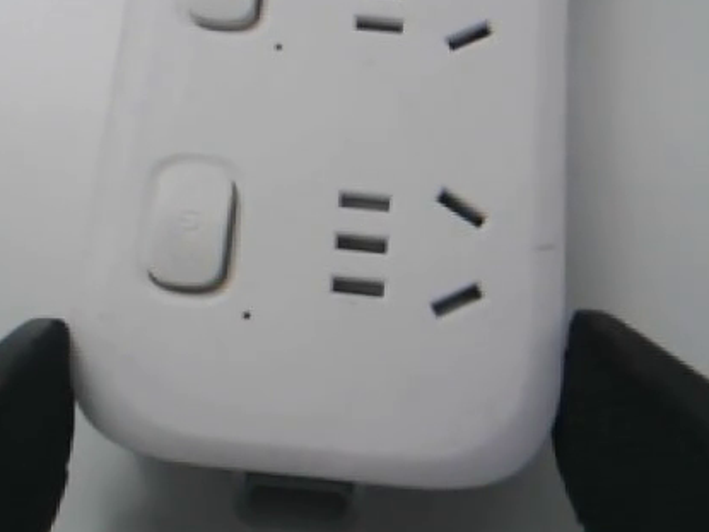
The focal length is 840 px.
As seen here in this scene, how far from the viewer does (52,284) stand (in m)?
0.143

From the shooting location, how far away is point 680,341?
0.150 m

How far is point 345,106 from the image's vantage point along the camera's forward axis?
0.109m

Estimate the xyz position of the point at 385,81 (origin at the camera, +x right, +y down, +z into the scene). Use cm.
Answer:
(0.4, -2.4, 11.0)

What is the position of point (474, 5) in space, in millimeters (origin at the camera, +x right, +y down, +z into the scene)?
(16, -35, 114)

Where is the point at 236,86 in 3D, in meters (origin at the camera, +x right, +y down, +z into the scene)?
(-0.015, -0.024, 0.108)

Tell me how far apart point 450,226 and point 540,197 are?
13mm

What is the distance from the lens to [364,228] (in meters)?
0.106

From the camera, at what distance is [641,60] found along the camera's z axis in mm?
161

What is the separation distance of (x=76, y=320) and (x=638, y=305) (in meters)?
0.096

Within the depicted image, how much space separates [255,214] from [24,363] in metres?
0.033

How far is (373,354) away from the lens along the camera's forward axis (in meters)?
0.103

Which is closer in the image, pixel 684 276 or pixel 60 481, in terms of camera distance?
pixel 60 481

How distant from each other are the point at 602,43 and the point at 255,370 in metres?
0.101

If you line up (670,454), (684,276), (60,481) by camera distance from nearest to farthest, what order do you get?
1. (670,454)
2. (60,481)
3. (684,276)

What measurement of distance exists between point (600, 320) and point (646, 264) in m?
0.042

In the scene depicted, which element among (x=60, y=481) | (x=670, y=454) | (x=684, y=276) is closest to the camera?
(x=670, y=454)

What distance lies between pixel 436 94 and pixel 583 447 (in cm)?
4.9

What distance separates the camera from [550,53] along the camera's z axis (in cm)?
11.5

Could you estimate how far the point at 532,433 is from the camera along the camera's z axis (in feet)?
0.346

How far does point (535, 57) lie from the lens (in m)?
0.113

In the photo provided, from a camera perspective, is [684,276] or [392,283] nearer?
[392,283]
